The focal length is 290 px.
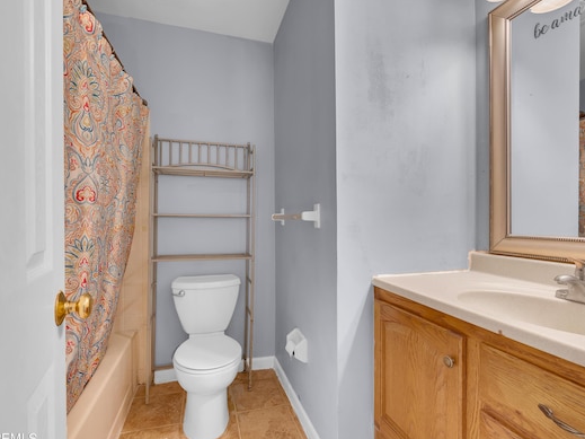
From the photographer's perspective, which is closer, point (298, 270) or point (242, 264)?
point (298, 270)

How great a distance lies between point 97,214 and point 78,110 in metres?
0.39

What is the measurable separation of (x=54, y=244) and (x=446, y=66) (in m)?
1.63

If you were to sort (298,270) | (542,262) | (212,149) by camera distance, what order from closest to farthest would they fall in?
(542,262) → (298,270) → (212,149)

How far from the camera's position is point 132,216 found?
1.74 m

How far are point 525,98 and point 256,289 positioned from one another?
1.89 metres

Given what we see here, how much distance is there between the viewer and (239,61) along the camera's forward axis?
86.4 inches

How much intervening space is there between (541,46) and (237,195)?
1786mm

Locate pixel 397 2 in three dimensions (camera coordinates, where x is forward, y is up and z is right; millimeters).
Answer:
(1307, 951, 458)

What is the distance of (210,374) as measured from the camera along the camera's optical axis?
145 cm

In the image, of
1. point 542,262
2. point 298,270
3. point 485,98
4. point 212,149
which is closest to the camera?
point 542,262

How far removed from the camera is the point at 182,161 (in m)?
2.06

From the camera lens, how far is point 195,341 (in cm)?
175

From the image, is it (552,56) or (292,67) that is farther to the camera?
(292,67)

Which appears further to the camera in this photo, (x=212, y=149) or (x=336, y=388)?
(x=212, y=149)

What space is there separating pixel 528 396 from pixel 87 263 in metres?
1.42

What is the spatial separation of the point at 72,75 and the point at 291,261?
137cm

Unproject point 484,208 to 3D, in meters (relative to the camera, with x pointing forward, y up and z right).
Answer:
(1.40, 0.05, 0.90)

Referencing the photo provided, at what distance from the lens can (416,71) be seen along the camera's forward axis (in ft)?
4.36

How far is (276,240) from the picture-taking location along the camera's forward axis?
7.29 ft

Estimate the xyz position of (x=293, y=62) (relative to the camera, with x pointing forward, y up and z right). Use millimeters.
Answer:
(1776, 943, 4)

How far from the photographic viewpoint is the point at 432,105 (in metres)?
1.36

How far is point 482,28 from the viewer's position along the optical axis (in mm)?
1400
